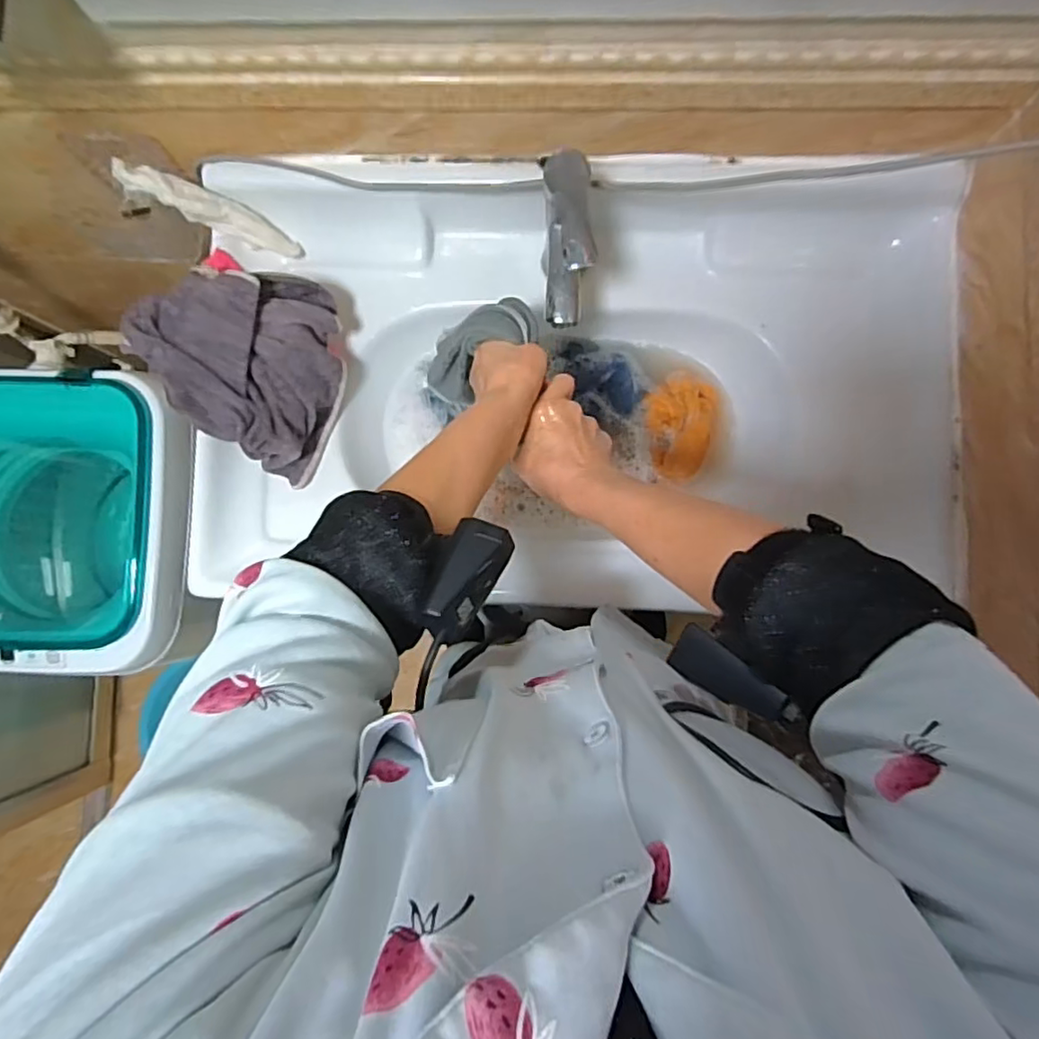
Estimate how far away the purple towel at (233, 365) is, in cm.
67.1
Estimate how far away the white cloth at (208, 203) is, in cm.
68.5
